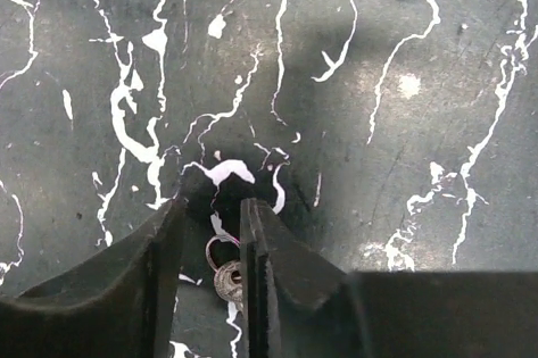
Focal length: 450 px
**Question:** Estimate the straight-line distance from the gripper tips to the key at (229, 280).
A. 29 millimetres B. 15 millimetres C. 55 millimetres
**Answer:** A

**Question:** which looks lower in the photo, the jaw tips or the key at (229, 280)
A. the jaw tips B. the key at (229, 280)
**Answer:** B

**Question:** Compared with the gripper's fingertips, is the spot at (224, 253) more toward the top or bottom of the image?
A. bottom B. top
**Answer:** A

